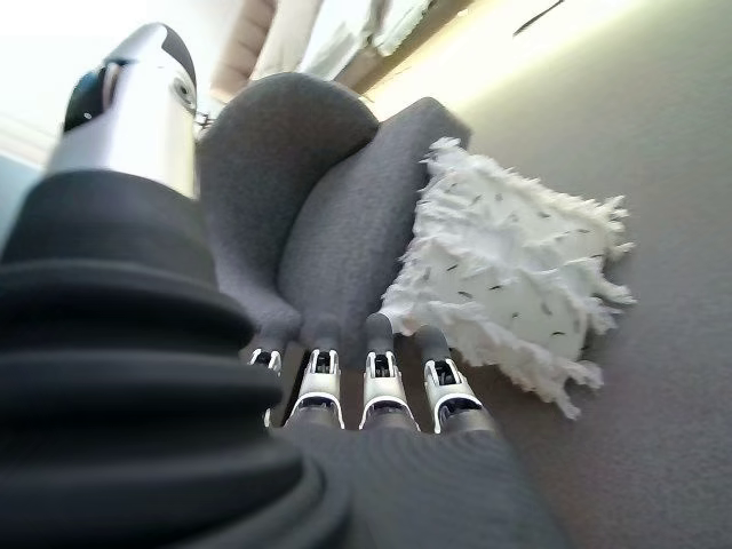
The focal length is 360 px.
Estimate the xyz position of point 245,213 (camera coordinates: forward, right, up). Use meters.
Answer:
(1.134, -0.302, 0.130)

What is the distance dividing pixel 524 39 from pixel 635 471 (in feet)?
3.945

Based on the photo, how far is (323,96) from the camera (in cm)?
90.8

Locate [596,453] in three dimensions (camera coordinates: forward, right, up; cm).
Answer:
(59.9, 41.8, -32.5)

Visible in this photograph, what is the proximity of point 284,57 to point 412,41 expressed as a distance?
102.0 centimetres

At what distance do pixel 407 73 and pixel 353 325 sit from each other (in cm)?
141.3

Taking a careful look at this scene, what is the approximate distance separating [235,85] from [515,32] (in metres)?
1.970

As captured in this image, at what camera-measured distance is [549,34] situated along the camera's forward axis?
1092 millimetres

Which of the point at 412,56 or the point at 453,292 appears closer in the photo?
the point at 453,292

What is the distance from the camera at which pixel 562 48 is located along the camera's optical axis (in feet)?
3.380

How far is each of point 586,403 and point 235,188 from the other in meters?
1.018

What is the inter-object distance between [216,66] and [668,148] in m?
2.586

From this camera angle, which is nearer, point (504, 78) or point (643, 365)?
point (643, 365)

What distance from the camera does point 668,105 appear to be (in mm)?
735

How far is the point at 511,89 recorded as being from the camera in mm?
1129

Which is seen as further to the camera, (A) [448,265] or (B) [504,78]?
(B) [504,78]

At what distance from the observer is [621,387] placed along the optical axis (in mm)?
608

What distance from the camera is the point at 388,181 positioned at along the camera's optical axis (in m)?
0.751

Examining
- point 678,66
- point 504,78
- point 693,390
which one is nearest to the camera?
point 693,390

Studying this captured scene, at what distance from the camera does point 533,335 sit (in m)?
0.603

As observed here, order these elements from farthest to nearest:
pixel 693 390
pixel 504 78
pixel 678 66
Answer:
pixel 504 78 > pixel 678 66 > pixel 693 390

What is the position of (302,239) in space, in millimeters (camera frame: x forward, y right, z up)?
(1008, -108, 41)

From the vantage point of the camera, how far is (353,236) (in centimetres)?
76.2
